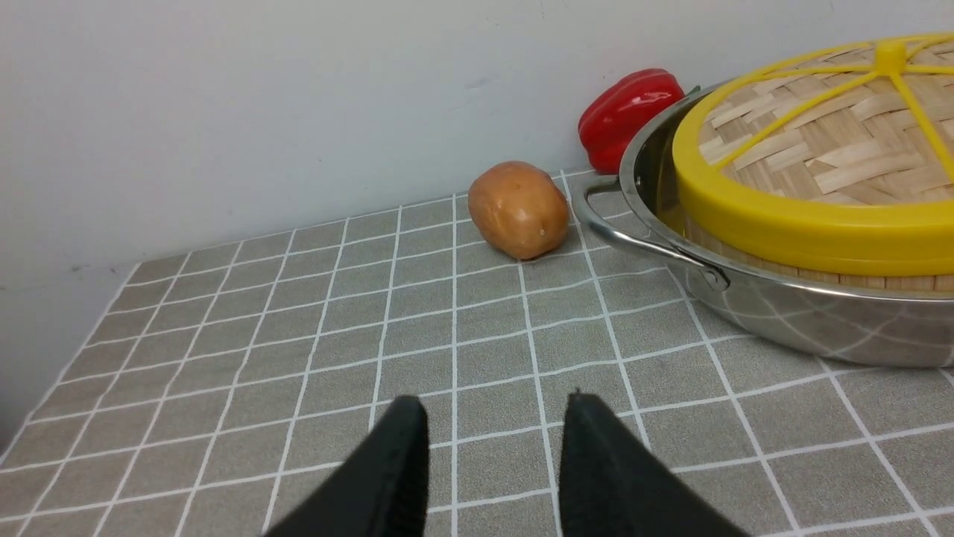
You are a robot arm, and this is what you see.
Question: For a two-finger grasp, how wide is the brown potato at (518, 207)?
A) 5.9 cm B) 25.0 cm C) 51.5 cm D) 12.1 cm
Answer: A

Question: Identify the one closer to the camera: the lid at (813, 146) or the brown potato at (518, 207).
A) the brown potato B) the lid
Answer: B

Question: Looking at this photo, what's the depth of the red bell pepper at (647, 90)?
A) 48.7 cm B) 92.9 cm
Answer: A

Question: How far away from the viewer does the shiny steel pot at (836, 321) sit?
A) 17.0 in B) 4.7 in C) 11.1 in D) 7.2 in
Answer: C

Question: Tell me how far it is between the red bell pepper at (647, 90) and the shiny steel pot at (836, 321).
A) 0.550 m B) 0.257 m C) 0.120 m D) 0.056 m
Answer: B

